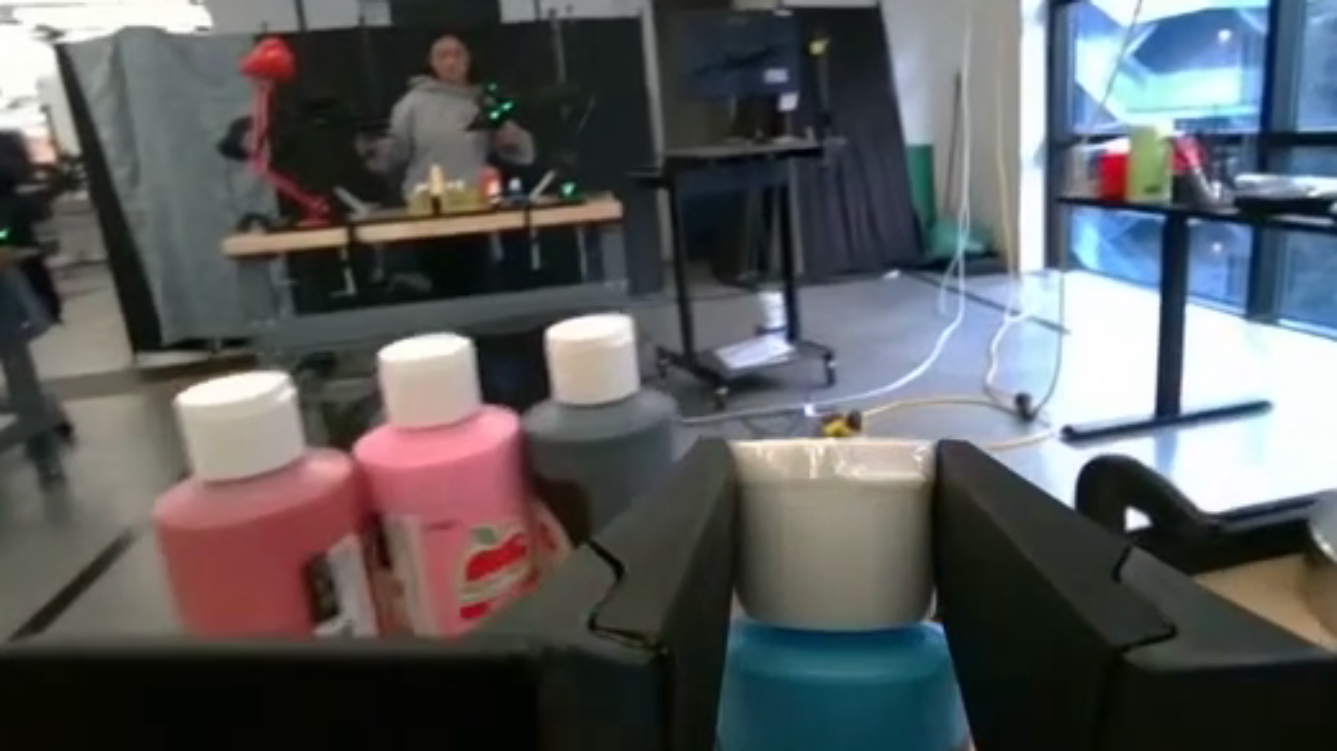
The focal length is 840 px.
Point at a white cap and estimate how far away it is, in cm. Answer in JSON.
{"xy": [237, 410], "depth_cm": 21.6}
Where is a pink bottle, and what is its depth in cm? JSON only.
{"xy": [260, 525], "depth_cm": 21.5}
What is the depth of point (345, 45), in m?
3.261
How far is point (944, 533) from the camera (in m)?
0.094
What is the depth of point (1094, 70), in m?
4.519
